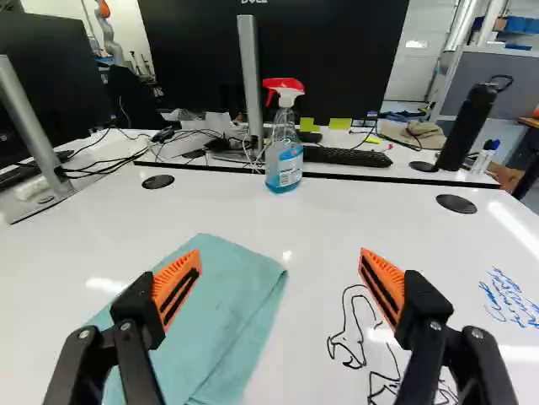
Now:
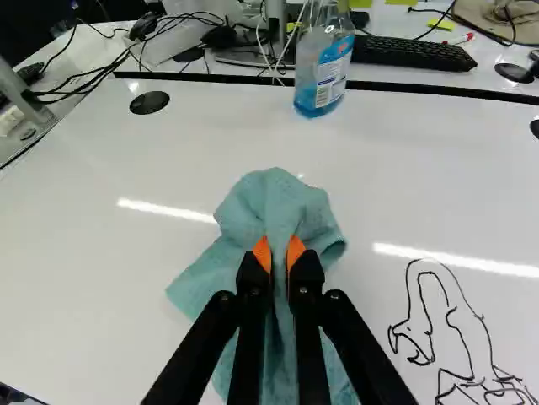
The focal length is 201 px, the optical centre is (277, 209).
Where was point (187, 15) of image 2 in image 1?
[196, 130]
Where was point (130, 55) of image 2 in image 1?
[150, 151]
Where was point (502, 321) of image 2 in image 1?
hidden
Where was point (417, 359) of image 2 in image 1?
[351, 364]
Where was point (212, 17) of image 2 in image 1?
[214, 132]
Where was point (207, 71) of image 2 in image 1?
[206, 164]
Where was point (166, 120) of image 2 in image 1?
[168, 194]
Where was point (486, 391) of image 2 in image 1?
hidden
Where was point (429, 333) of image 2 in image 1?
[361, 342]
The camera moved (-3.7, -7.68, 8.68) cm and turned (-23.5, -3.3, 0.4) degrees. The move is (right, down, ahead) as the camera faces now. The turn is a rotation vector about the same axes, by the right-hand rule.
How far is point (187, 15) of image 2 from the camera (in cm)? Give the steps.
Match in image 1: (196, 130)
Lens distortion: small
With the camera's turn undone = (196, 130) rotated by (23.5, 3.3, -0.4) degrees = (186, 13)
Shift in y = 13 - 15 = -2 px, too small to triangulate
Estimated depth ≈ 53.8 cm
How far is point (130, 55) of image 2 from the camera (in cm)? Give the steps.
Match in image 1: (150, 151)
Lens distortion: small
With the camera's turn undone = (150, 151) rotated by (23.5, 3.3, -0.4) degrees = (137, 49)
Shift in x = 137 - 130 = 7 px, too small to triangulate
Estimated depth ≈ 55.8 cm
